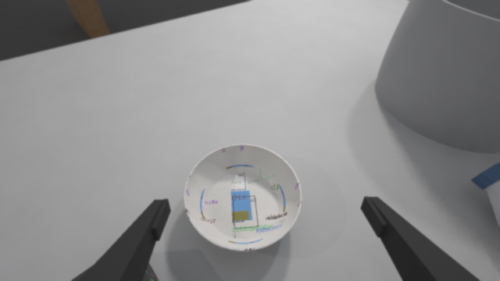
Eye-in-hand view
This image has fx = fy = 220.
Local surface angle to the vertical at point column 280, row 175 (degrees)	35
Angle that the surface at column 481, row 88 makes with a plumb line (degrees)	2
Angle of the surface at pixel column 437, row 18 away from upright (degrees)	0
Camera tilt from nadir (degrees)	41
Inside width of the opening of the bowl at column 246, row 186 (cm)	10.6
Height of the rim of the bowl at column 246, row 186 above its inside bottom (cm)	2.8
